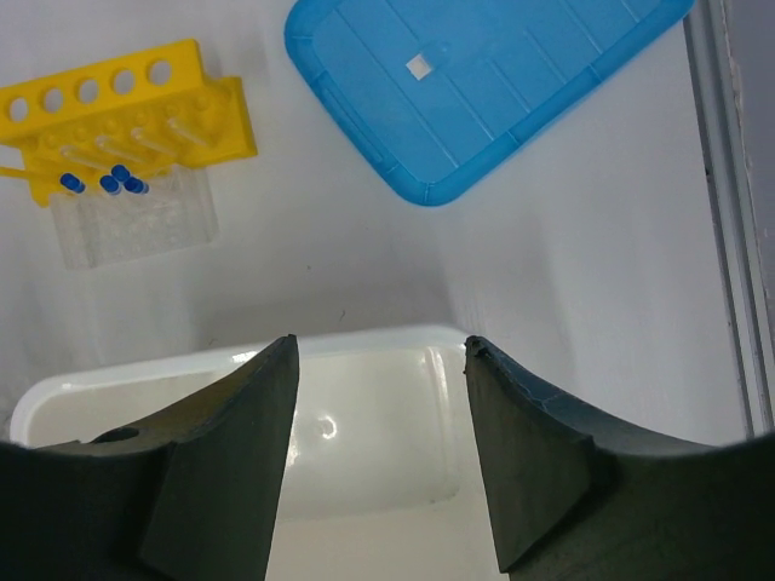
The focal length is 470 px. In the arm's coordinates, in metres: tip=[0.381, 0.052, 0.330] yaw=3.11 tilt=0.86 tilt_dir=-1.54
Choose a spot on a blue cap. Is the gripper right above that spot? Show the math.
Blue cap: pixel (119, 172)
Spot straight below the gripper: (408, 298)
Gap right in the picture ≈ -0.240 m
Gap up in the picture ≈ 0.109 m
Picture right, in the arm's axes = (cos(yaw), sin(yaw)) = (cos(3.11), sin(3.11)) = (-1.000, 0.032)
Picture up, in the arm's axes = (-sin(yaw), cos(yaw)) = (-0.032, -1.000)
Move = gap right · picture right + gap up · picture up = -0.240 · (-1.000, 0.032) + 0.109 · (-0.032, -1.000) = (0.237, -0.117) m
New position = tip + move = (0.381, 0.052) + (0.237, -0.117) = (0.618, -0.065) m
Distance to move = √(0.237² + (-0.117)²) = 0.264 m
Lined up (within 0.02 m)? 0.264 ≥ 0.02, so no
